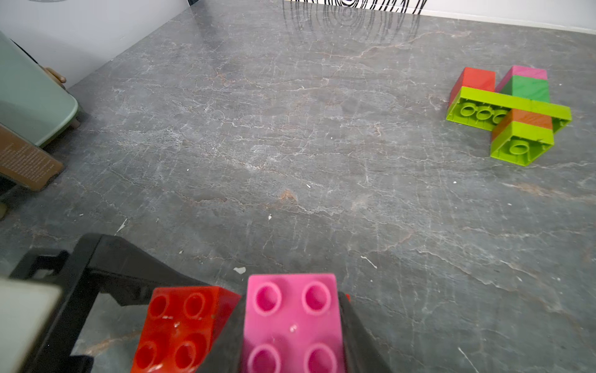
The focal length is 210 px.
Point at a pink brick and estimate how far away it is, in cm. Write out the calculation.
Position in the image: (291, 322)
Edges: (244, 323), (341, 323)
Apparent size = 341 - 244 = 97 px
Real size ≈ 3.1 cm
Distance = focal length × real size / apparent size = 210 × 3.1 / 97 = 6.7 cm
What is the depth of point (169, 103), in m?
0.332
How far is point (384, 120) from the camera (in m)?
0.268
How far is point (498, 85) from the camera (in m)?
0.267
